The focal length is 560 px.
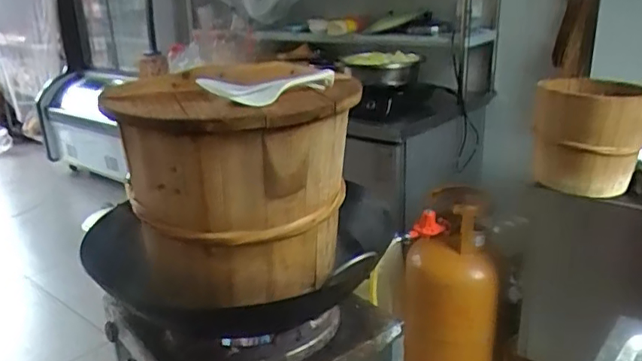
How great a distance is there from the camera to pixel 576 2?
1.913 metres

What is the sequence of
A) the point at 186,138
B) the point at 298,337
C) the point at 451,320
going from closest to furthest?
the point at 186,138
the point at 298,337
the point at 451,320

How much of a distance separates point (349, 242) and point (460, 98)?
1.599m

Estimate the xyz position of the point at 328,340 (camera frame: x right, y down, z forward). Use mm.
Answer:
(13, 294, 1024)

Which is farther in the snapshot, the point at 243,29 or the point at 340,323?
the point at 243,29

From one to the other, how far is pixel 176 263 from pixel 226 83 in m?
0.315

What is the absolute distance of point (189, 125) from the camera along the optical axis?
2.541ft

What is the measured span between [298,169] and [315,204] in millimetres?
86

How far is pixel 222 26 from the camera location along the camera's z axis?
274.3cm

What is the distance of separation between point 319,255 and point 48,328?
180.9 cm

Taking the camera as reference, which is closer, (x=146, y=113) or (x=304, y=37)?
(x=146, y=113)

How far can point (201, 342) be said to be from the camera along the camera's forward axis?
98.7cm

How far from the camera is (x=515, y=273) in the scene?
5.610 feet

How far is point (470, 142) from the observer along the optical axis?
224.2cm

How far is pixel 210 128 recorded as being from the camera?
0.772m

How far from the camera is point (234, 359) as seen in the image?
0.961 metres

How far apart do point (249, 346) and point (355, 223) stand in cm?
41.8

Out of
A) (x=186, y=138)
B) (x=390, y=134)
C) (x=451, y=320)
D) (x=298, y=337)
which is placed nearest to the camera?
(x=186, y=138)

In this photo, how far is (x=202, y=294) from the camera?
0.944m

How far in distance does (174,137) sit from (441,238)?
3.429ft

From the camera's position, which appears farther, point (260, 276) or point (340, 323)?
point (340, 323)

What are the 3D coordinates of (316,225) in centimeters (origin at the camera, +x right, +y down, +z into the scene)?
(-0.7, 7.4, 92.4)

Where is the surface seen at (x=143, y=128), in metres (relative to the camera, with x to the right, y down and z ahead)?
(-0.258, -0.075, 0.806)
